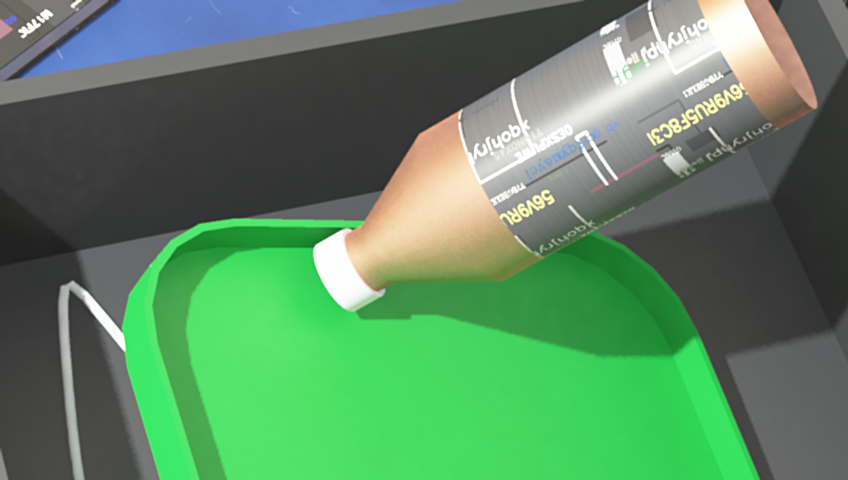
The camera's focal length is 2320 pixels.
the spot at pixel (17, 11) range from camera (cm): 106.2
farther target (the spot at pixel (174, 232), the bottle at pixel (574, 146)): spot at pixel (174, 232)
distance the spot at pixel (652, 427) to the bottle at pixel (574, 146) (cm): 17.4
